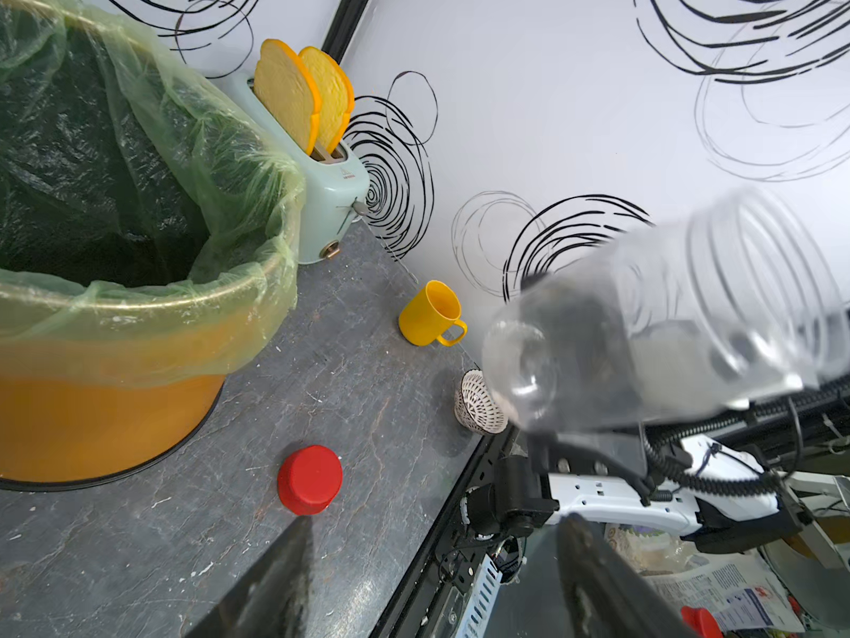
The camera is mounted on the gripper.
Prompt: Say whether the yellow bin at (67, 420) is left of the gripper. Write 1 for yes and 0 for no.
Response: 1

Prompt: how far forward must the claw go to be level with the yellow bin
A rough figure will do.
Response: 119 millimeters.

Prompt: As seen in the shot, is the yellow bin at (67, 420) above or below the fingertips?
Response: Above.

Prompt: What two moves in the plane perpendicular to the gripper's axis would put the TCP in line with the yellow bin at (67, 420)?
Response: Left by 241 millimeters, then down by 70 millimeters.

